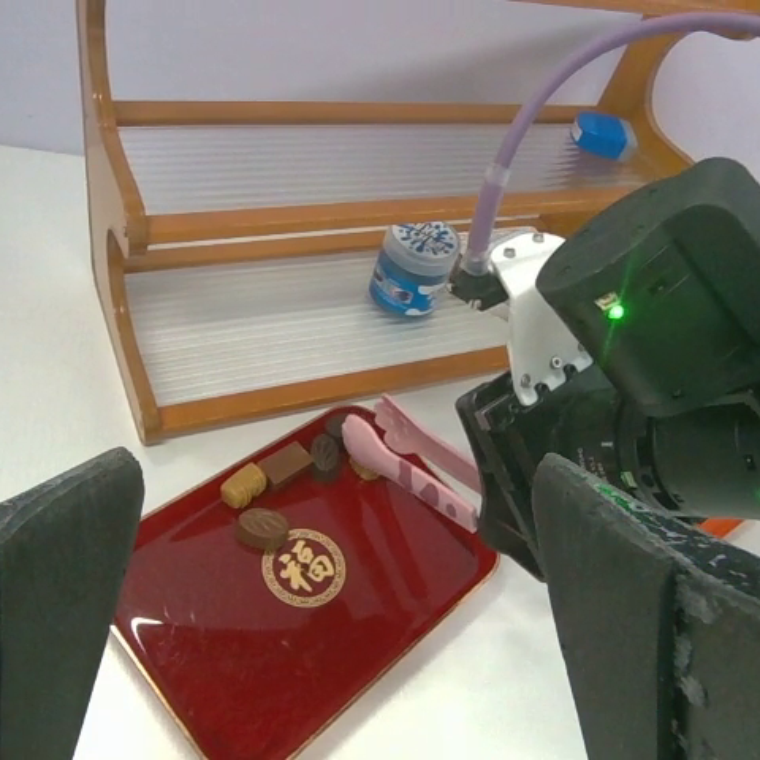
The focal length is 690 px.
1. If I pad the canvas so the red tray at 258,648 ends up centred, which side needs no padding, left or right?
Right
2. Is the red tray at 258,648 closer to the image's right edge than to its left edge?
No
